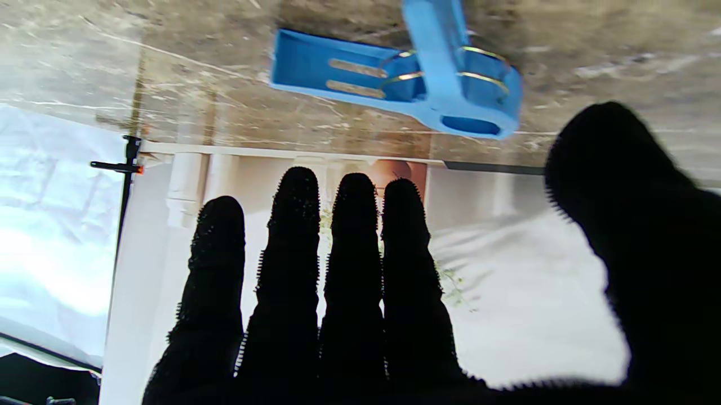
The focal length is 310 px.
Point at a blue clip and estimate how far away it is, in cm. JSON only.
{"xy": [446, 83], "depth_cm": 13.3}
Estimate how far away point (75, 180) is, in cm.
148.9
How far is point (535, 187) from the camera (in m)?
0.528
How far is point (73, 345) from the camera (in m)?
1.483
